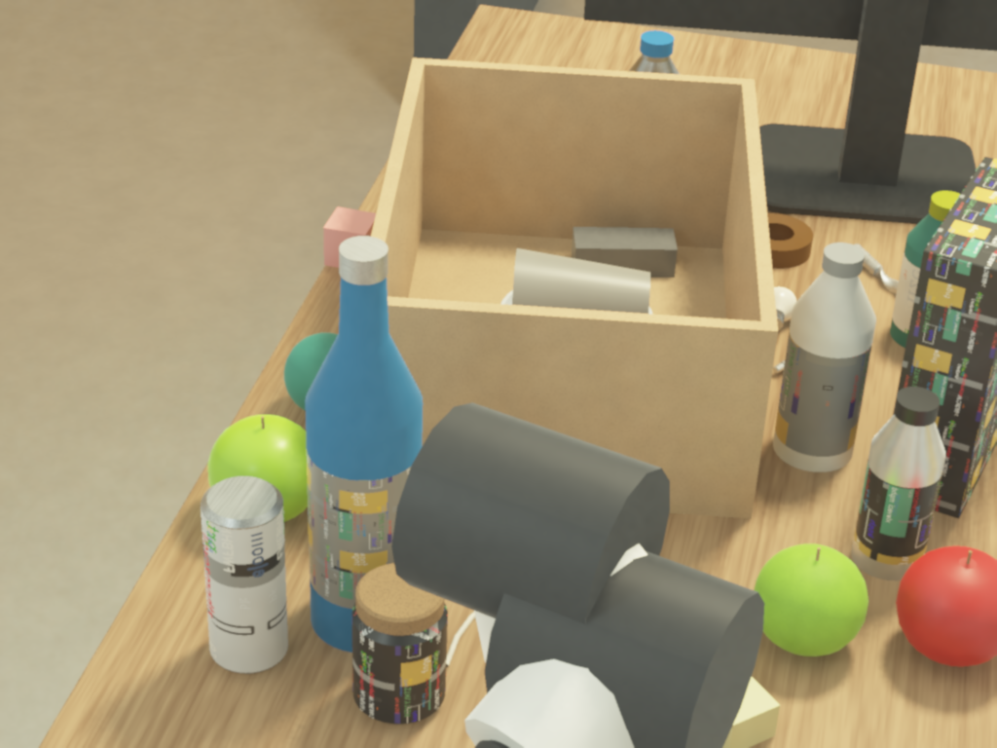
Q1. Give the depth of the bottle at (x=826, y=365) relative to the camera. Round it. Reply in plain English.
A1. About 1.5 m.

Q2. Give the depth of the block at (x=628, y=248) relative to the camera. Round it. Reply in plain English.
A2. About 1.7 m.

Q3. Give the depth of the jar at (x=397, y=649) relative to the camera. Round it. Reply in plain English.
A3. About 1.2 m.

